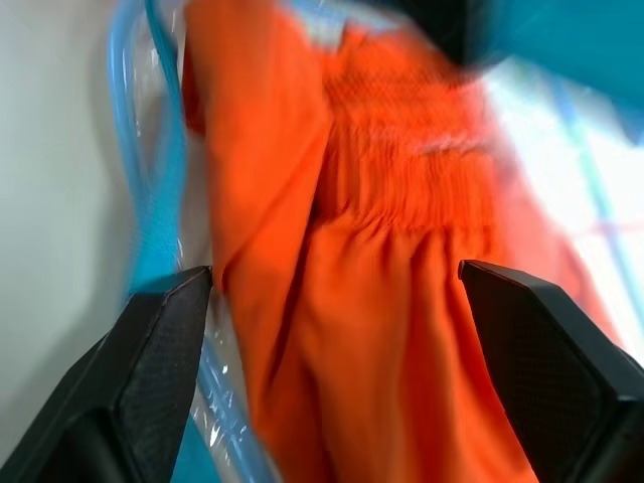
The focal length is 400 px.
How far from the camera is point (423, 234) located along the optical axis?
0.133m

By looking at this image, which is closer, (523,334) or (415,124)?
(523,334)

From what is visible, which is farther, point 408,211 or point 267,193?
point 408,211

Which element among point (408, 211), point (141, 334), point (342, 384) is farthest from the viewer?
point (408, 211)

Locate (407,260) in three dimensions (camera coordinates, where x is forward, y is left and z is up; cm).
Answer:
(12.7, -2.9, -0.6)

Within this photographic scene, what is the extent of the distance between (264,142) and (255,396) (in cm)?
6.5

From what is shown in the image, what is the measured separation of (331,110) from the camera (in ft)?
0.450

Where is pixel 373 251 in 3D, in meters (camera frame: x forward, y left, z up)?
(0.124, -0.018, -0.003)

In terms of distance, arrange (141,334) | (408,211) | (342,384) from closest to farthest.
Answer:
(141,334) → (342,384) → (408,211)

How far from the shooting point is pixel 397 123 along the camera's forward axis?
0.147m

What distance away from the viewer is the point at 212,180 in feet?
0.329

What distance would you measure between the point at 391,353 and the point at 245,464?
0.046 m

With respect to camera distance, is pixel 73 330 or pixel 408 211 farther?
pixel 408 211

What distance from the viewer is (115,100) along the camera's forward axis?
0.407ft

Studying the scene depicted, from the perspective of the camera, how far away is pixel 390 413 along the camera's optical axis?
0.326 ft

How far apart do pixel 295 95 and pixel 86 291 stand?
0.080m

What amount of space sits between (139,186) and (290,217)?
1.88 inches

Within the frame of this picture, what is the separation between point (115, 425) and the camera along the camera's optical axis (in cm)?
5.7

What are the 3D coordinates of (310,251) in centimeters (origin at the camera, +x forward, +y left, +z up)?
(11.4, 0.2, -0.3)

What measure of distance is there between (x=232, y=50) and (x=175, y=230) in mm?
50

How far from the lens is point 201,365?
100mm

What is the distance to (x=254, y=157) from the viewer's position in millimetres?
103

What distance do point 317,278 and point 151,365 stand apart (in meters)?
0.053
